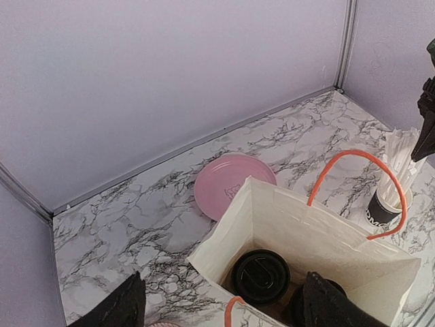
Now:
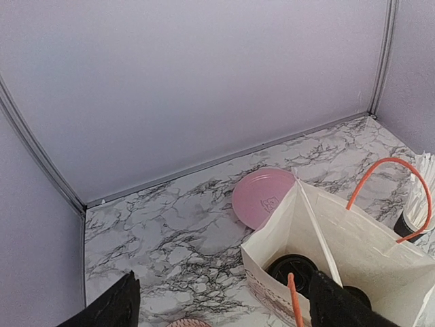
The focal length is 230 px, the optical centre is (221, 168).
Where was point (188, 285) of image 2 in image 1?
[159, 286]
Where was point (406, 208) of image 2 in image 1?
[379, 188]
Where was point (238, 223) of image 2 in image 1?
[203, 216]
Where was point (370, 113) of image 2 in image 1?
[336, 87]
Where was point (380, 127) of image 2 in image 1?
[348, 101]
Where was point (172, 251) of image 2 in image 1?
[139, 252]
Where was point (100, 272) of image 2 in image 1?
[73, 281]
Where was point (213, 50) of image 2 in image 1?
[160, 36]
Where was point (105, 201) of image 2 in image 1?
[69, 206]
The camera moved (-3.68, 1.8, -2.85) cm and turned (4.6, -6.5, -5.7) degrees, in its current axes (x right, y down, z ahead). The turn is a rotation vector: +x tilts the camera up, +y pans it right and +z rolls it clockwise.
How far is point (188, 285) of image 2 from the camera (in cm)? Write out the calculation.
Same point in image 1: (159, 286)
Lens distortion: too large to triangulate
Estimated depth ≈ 44.9 cm
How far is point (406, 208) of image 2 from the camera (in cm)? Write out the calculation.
Same point in image 1: (379, 188)
Lens distortion: too large to triangulate
Estimated depth ≈ 37.0 cm
